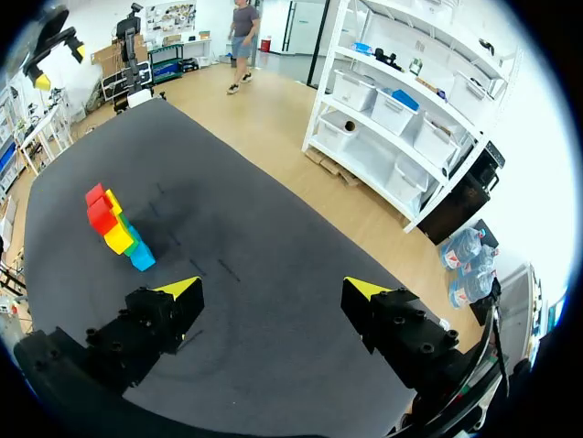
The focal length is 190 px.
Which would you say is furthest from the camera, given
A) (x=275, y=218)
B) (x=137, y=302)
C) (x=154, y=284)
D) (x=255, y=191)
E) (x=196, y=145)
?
(x=196, y=145)

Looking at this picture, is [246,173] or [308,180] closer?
[246,173]

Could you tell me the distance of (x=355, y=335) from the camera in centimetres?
23.8

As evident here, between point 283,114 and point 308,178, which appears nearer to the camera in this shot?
point 308,178

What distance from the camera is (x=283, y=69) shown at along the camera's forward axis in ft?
8.920

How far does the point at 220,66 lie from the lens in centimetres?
275.8

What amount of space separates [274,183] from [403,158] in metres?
1.294

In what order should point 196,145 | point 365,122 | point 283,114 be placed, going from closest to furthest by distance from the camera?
1. point 196,145
2. point 365,122
3. point 283,114

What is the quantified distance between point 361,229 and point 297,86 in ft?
8.410

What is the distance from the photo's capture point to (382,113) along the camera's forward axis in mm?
993

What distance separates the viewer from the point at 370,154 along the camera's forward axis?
4.838 feet

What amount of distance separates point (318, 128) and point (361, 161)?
0.423 m

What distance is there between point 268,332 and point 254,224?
16.9 centimetres

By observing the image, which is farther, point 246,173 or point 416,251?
point 416,251

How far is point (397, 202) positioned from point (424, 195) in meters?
0.336

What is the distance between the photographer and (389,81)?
3.511 feet

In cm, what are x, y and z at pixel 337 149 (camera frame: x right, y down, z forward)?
(35.5, -52.6, 139.1)

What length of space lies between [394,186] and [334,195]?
1.508ft

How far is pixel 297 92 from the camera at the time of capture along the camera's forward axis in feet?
7.887

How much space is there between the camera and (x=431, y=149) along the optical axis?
35.92 inches

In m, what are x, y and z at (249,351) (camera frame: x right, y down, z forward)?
(-0.052, 0.173, 0.205)

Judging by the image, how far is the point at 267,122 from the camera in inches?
69.67

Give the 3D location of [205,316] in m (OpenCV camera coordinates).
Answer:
(-0.113, 0.133, 0.218)
